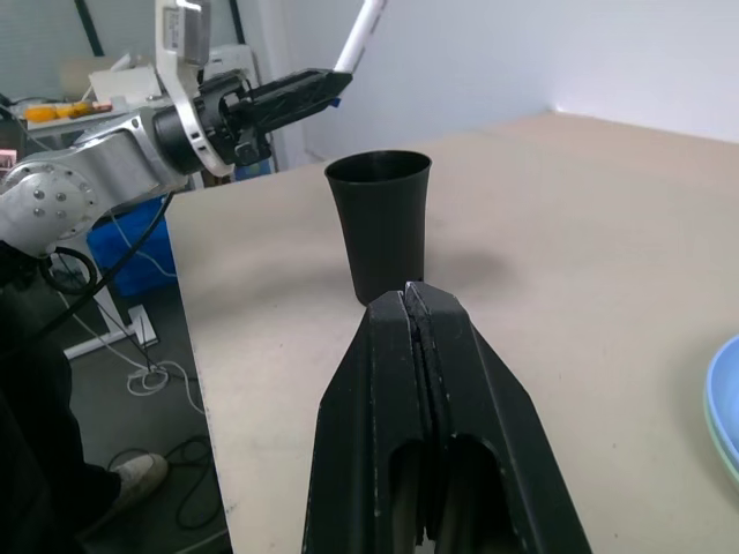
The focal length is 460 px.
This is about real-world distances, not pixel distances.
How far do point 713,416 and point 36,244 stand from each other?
0.423m

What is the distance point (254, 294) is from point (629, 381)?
0.308 meters

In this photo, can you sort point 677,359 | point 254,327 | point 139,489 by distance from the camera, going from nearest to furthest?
point 677,359 → point 254,327 → point 139,489

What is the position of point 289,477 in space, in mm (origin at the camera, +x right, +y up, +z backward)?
(-42, -115, -262)

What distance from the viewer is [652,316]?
0.327 metres

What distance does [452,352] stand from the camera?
6.9 cm

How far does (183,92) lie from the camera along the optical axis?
1.022ft

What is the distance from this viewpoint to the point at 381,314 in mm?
78

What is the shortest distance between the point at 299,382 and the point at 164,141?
196 mm

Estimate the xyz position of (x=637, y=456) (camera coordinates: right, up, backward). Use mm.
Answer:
(145, -94, -237)

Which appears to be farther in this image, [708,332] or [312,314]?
[312,314]

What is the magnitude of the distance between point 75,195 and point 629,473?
37.6 cm

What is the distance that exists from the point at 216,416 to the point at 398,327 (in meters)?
0.273

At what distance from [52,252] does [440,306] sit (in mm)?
348

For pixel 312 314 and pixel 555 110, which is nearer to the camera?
pixel 312 314

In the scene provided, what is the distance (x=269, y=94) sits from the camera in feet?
1.067

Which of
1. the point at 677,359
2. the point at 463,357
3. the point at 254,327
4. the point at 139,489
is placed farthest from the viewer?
the point at 139,489

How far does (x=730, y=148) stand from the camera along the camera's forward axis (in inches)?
23.07

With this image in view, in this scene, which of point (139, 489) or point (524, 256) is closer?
point (524, 256)

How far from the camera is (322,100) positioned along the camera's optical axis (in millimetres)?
339

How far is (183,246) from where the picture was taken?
539mm

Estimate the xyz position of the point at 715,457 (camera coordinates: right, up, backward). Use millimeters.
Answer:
(181, -92, -231)

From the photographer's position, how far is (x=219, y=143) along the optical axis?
12.69 inches
